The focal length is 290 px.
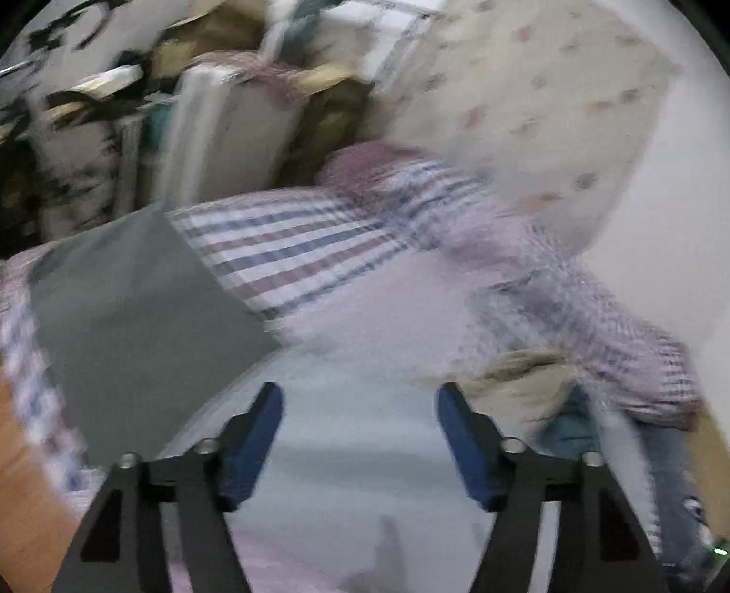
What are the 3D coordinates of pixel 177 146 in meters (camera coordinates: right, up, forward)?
(-0.661, 0.547, 0.795)

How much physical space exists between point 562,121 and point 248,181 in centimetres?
136.8

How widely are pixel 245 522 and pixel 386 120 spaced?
150.6 centimetres

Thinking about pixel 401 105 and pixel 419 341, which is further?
pixel 401 105

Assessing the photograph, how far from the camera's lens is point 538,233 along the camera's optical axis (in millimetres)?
876

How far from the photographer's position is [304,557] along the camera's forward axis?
0.167 meters

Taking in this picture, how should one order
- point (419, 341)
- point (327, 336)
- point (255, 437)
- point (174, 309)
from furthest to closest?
point (419, 341)
point (327, 336)
point (174, 309)
point (255, 437)

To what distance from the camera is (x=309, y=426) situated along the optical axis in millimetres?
264

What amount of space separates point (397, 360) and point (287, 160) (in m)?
1.085

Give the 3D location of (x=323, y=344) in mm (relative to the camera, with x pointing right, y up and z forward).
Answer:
(-55, -63, 381)

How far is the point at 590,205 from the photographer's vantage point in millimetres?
992

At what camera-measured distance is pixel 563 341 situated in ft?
2.621

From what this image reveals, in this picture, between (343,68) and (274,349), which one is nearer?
(274,349)

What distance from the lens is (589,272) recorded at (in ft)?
3.577

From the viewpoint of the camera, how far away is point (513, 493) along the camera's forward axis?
0.178ft

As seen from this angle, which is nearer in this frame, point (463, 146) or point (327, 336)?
point (327, 336)

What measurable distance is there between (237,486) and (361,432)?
242 millimetres

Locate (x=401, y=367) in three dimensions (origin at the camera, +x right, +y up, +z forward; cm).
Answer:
(5.6, -10.6, 43.2)

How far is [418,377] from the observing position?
0.431 m

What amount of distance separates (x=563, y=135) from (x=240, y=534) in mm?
1541

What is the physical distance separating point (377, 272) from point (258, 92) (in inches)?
28.61

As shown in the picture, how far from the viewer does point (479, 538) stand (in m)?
0.209

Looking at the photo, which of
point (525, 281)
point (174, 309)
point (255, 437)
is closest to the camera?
point (255, 437)
